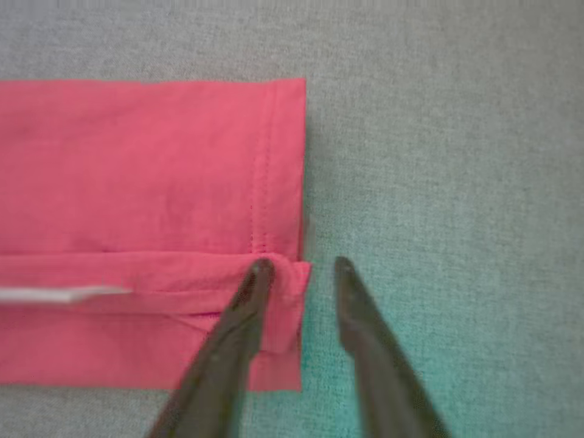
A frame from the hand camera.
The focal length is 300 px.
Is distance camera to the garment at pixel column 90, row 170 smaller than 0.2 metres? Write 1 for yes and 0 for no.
1
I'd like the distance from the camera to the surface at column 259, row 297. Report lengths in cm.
The camera is 8.1 centimetres from the surface at column 259, row 297.
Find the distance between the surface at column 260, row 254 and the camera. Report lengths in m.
Somewhere near 0.109 metres.
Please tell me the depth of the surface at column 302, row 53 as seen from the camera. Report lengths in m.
Close to 0.150 metres.
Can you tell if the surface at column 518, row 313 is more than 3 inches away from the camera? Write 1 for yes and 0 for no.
1
